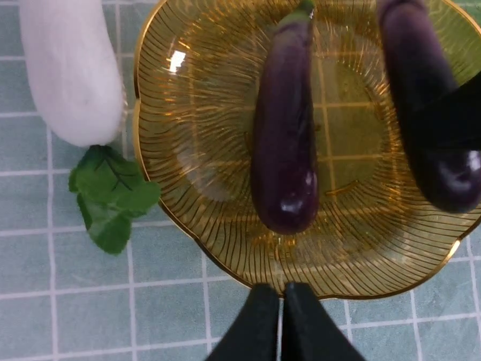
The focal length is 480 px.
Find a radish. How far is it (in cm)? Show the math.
Location: (73, 73)
Endpoints: (53, 131), (125, 109)
Size in the image = √((125 - 53)² + (131 - 109)²) = 75 px
True size ≈ 4.5 cm
Distance = focal length · true size / size in the image = 480 · 4.5 / 75 = 28.8 cm
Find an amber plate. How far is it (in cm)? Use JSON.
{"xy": [380, 241], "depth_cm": 33.9}
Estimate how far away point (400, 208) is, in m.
0.35
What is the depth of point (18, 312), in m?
0.30
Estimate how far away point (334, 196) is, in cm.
34.4
